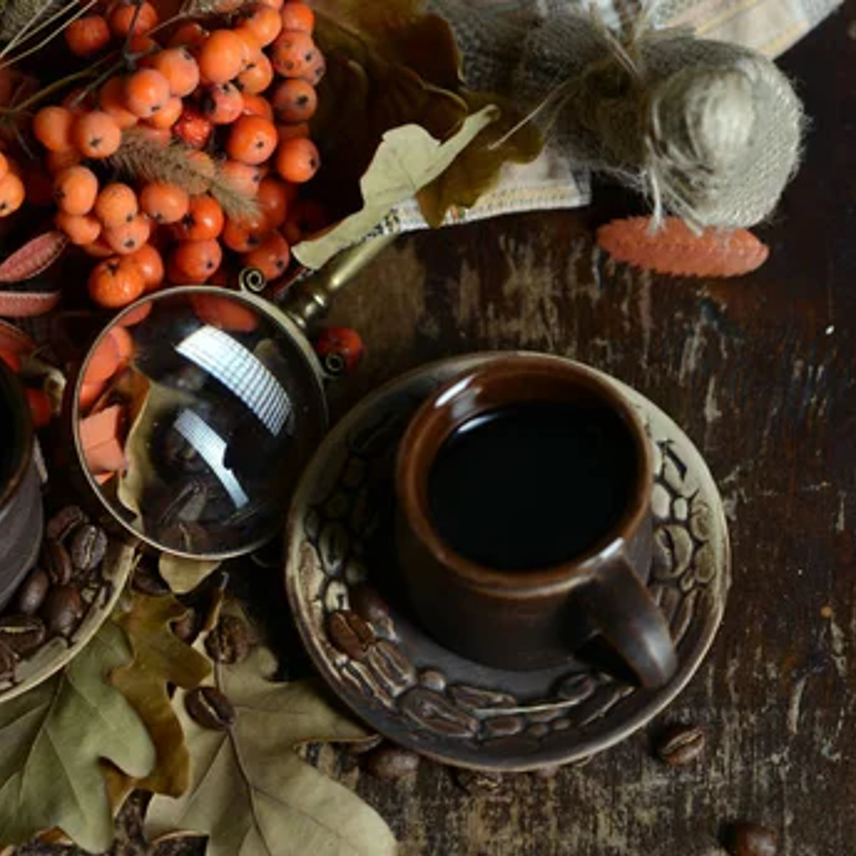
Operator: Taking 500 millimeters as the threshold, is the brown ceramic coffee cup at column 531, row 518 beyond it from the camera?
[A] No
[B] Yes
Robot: B
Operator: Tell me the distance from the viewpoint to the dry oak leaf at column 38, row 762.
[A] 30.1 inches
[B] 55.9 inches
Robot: A
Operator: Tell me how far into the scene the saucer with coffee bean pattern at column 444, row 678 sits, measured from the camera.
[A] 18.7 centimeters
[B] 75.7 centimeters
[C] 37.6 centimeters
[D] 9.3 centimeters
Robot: B
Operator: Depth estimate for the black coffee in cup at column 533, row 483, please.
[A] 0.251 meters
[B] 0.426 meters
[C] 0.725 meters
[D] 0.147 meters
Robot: C
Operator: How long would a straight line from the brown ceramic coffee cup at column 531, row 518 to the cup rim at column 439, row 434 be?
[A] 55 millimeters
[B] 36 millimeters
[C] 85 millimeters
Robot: B
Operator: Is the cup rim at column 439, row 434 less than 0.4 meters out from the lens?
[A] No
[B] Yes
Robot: A
